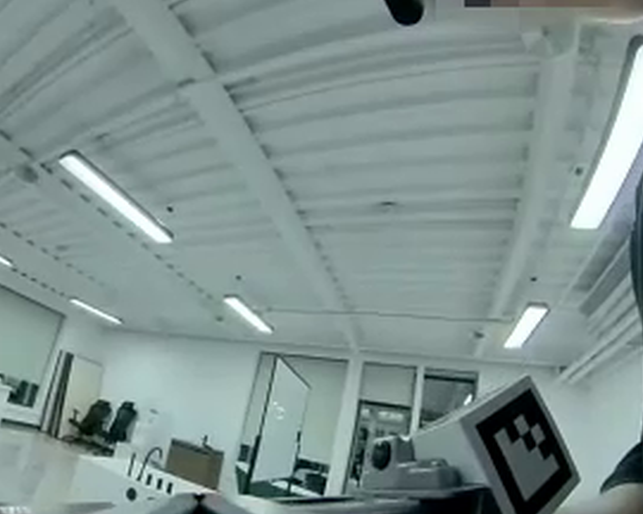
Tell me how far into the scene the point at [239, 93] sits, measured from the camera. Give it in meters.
2.023 m.
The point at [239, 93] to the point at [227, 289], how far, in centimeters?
299.9 cm.
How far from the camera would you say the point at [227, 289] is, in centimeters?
457.8 cm.
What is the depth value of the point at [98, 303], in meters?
4.232 m.
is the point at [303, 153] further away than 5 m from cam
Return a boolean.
False
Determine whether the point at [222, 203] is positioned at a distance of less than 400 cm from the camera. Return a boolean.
True
